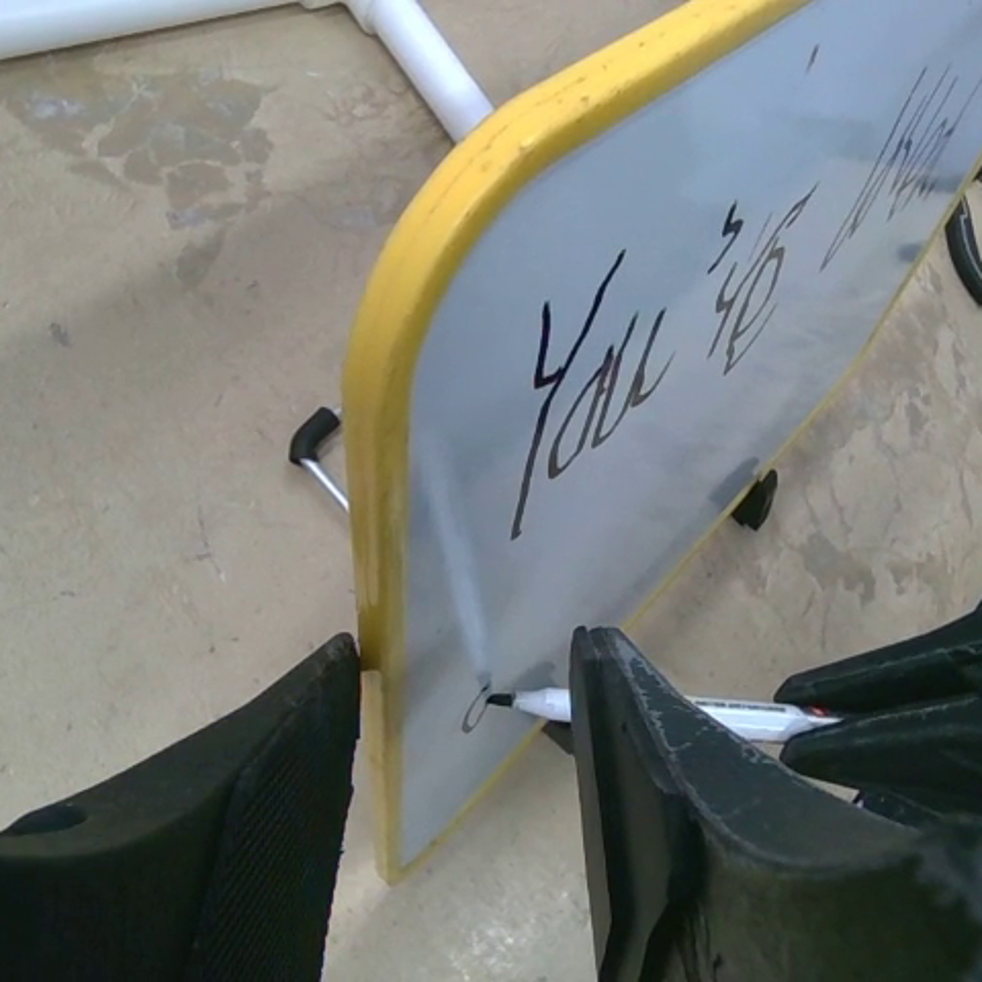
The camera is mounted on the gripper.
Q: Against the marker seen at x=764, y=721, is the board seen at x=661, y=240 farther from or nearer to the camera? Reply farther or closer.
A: closer
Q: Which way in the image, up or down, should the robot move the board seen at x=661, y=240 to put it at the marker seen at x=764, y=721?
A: down
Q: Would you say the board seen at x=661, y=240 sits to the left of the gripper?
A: nope
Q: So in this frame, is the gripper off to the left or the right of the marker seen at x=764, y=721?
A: left
